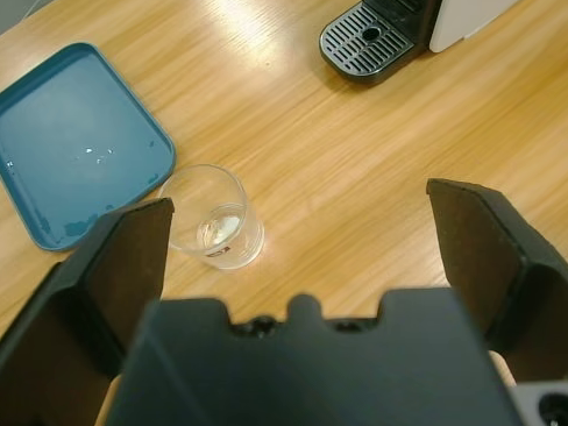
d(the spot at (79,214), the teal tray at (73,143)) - 8.9 centimeters
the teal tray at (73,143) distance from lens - 40.4 centimeters
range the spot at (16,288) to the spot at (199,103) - 26.8 centimeters
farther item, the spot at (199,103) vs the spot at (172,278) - The spot at (199,103)
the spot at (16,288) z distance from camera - 35.6 centimeters
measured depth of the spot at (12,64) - 46.3 centimeters
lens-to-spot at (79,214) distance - 37.3 centimeters
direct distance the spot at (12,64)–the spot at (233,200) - 36.8 centimeters
